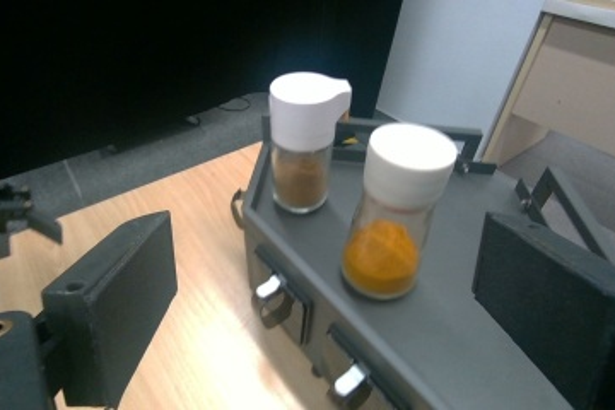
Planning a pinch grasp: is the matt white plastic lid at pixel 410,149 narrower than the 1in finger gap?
No.

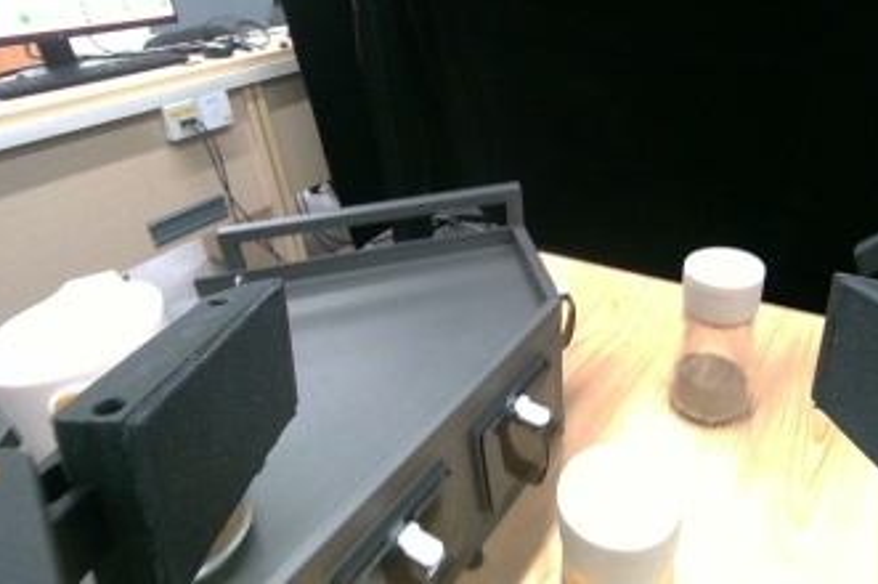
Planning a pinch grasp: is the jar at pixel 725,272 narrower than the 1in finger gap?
No.

